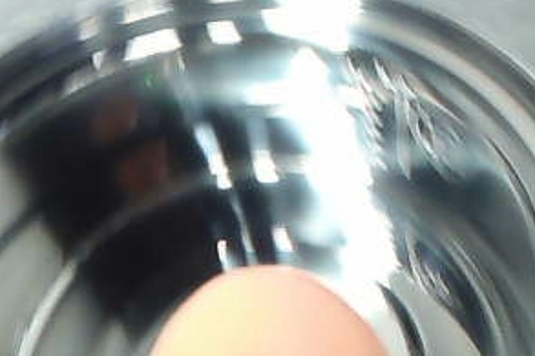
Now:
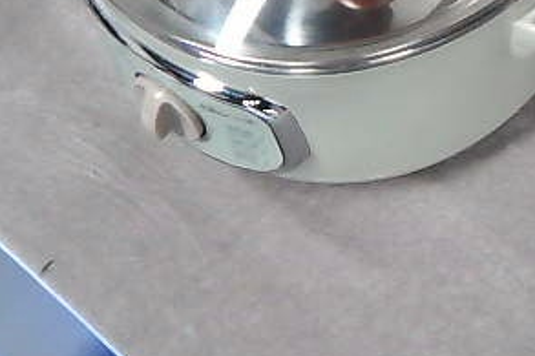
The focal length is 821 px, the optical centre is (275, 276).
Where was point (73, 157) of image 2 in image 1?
out of view
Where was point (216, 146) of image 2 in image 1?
out of view
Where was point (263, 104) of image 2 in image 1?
out of view
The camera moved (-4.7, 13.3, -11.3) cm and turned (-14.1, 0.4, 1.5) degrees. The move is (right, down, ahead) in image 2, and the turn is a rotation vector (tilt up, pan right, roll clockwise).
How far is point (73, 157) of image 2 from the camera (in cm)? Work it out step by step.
Same point in image 1: out of view, so can't triangulate
Depth by eye ~ 47.6 cm
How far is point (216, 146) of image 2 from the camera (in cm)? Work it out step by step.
Same point in image 1: out of view, so can't triangulate
Depth by eye ~ 39.0 cm
